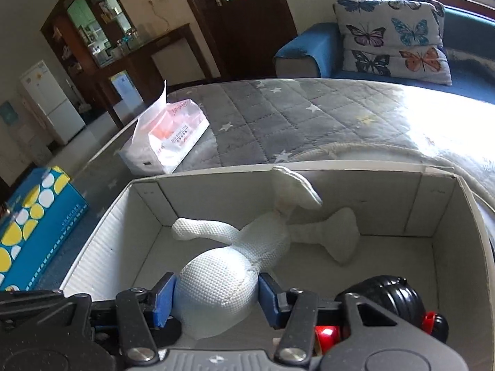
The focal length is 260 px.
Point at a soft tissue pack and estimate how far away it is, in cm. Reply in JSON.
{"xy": [168, 139], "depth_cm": 34.0}
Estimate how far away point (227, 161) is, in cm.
32.3
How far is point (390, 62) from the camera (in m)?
0.872
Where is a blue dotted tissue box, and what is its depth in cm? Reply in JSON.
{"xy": [29, 230], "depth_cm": 29.5}
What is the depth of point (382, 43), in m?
0.864
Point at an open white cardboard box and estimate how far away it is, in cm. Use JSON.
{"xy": [105, 247], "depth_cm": 21.3}
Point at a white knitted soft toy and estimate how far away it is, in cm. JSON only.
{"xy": [251, 243], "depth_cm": 14.8}
